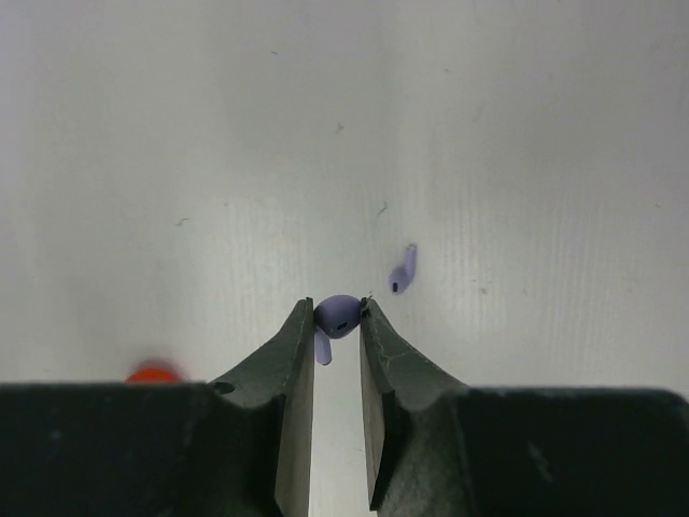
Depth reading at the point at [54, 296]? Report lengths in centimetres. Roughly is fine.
32
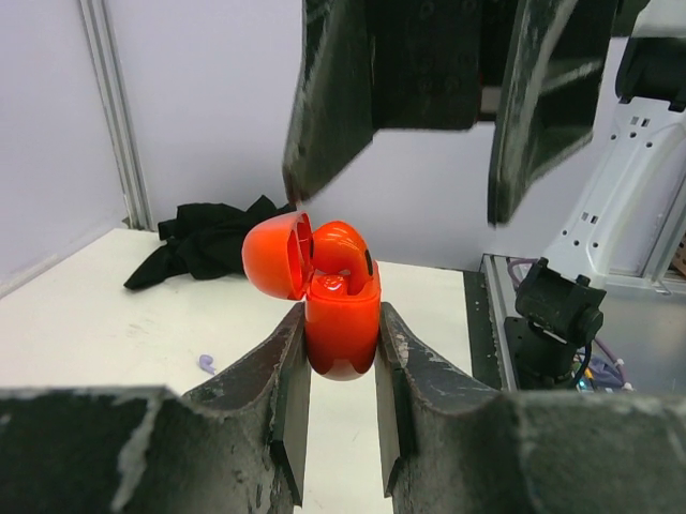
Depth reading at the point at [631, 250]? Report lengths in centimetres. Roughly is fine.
74
